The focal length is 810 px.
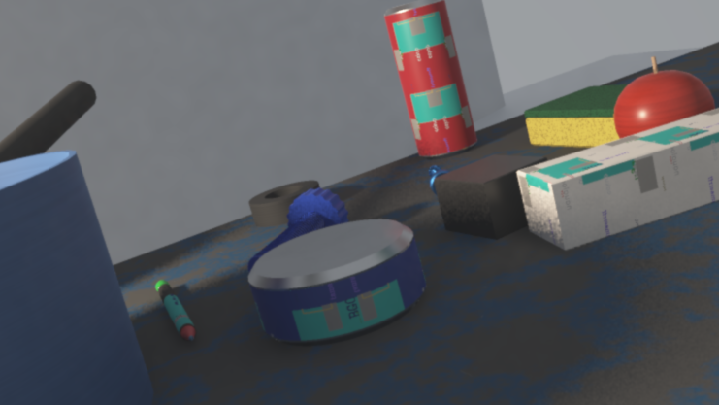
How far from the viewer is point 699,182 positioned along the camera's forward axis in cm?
42.0

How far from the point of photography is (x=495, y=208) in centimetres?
45.5

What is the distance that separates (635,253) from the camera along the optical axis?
0.386 metres

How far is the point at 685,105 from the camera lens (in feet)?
1.612

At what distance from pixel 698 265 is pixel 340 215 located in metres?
0.233

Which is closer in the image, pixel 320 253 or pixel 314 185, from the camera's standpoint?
pixel 320 253

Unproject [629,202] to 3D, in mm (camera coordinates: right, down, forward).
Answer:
(136, 0, 414)

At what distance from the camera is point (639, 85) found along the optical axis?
50.8cm

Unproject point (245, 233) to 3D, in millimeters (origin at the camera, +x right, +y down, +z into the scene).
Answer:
(-89, 24, 634)

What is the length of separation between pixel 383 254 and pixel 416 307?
0.117 ft

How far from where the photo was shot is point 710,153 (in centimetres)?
41.8

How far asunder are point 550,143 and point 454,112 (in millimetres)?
93

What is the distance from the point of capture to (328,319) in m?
0.368

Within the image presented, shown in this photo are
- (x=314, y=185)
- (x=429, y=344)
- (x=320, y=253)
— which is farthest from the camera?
(x=314, y=185)

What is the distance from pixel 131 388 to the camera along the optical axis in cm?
34.1

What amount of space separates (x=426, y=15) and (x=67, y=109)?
0.301m

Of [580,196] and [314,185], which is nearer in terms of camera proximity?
[580,196]
